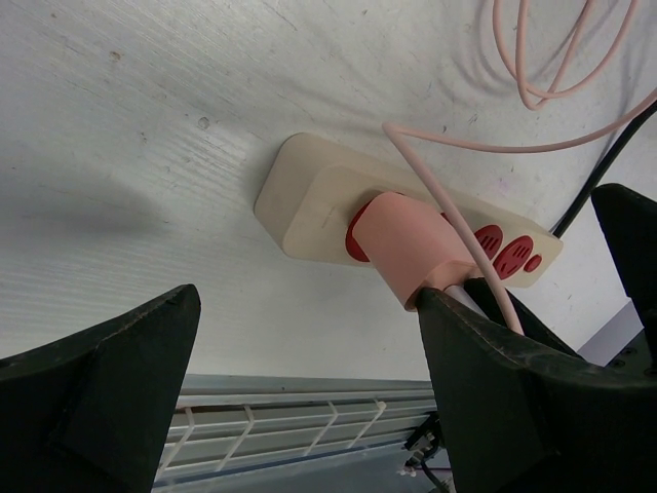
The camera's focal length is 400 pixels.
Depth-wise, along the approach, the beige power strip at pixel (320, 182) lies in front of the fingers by 4 centimetres.
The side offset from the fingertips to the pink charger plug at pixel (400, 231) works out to 4 centimetres to the right.
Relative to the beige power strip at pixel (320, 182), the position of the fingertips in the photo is lower.
